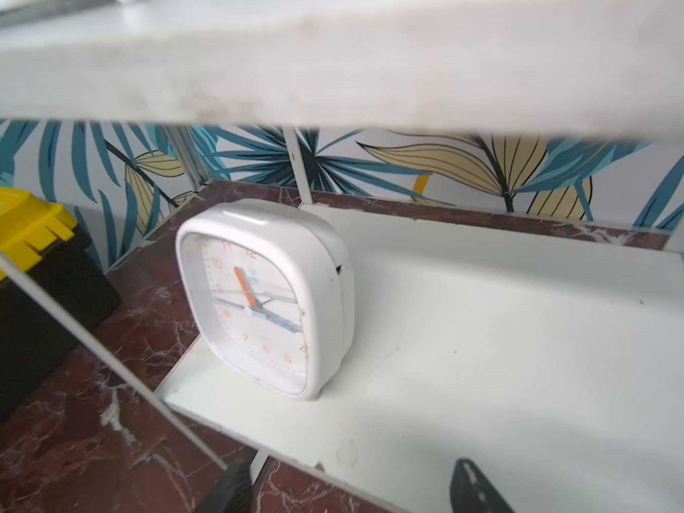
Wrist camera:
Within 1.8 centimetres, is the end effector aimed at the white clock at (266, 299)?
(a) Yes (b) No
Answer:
(b) No
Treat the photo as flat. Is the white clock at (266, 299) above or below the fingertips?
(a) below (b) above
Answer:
(b) above
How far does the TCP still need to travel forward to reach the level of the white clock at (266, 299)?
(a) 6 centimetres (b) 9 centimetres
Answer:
(b) 9 centimetres
